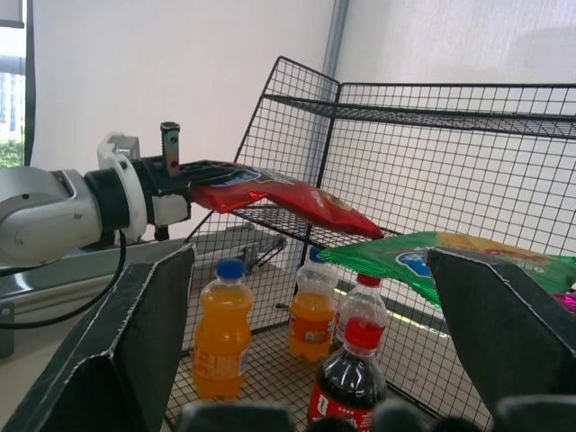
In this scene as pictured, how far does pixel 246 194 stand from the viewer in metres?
0.277

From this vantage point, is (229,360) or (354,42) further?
(354,42)

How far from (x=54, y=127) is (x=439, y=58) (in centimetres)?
74.2

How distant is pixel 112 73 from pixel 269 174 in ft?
1.415

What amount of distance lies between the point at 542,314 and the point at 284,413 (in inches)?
1.94

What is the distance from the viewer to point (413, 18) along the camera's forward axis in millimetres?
777

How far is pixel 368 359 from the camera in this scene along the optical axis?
28.8 centimetres

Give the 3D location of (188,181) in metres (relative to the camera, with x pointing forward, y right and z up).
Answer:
(0.273, -0.073, 0.026)

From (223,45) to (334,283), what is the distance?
1.762ft

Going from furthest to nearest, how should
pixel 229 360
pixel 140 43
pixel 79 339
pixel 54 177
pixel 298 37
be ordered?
pixel 298 37, pixel 140 43, pixel 229 360, pixel 54 177, pixel 79 339

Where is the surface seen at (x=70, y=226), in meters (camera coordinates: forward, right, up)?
(0.233, -0.141, -0.007)

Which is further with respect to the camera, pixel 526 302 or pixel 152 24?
pixel 152 24

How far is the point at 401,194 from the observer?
2.526 ft

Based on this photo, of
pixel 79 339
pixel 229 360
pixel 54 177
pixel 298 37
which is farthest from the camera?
pixel 298 37

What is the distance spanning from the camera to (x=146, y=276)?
7.2 centimetres

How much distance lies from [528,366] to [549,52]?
0.765 meters

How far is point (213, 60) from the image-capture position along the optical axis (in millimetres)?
710

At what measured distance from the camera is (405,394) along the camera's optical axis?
427 millimetres

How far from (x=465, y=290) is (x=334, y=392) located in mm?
233

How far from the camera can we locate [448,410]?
412mm

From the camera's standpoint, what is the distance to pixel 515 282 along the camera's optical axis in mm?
70

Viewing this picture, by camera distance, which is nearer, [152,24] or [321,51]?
[152,24]

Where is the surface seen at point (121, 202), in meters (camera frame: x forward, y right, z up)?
(0.252, -0.115, 0.010)
